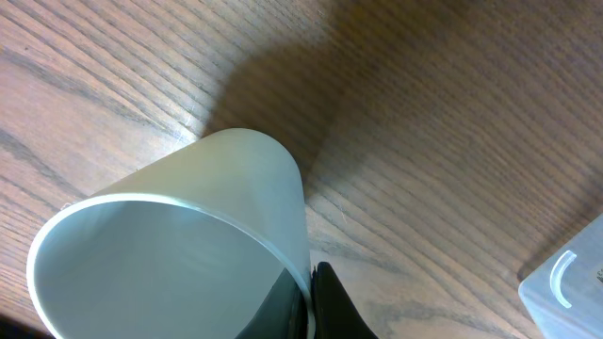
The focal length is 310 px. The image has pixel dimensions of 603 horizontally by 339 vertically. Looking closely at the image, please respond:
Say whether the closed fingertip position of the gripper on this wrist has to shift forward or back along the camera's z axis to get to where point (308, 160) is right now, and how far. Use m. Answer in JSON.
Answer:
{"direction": "forward", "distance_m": 0.054}

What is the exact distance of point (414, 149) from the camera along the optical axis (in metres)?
0.144

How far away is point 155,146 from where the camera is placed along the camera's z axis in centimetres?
15.2

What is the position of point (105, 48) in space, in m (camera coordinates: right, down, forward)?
(-0.087, -0.054, 0.134)

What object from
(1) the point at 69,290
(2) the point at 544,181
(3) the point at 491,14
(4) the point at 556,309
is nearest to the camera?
(1) the point at 69,290

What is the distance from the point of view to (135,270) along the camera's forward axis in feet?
0.367

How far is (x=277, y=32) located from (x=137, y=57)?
0.064 meters

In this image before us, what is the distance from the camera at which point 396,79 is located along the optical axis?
0.432ft

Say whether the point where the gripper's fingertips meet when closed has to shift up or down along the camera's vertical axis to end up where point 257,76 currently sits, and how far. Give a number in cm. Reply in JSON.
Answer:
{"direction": "up", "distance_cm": 7.5}

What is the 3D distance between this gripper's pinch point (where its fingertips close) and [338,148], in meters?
0.070

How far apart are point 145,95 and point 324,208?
0.102 m

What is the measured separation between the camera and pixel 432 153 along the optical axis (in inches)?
5.67

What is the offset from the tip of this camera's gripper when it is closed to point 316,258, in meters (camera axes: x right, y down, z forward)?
(0.008, 0.016, 0.078)

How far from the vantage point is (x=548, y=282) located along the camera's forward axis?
16.7cm

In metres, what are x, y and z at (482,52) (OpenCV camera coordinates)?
(0.074, -0.048, 0.125)

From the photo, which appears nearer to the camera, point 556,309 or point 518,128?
point 518,128

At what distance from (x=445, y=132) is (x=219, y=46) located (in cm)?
10.7

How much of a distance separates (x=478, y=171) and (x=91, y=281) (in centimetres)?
16.3

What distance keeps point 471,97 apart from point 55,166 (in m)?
0.209

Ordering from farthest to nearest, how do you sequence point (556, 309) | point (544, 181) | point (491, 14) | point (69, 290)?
point (556, 309) > point (544, 181) > point (491, 14) > point (69, 290)

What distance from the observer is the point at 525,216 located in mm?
154

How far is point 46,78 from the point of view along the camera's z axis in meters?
0.141

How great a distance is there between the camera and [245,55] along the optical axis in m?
0.132

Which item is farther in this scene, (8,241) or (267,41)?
(8,241)

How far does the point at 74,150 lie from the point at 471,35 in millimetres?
193

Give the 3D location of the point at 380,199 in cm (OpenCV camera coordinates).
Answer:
(3.9, 1.5, 15.5)
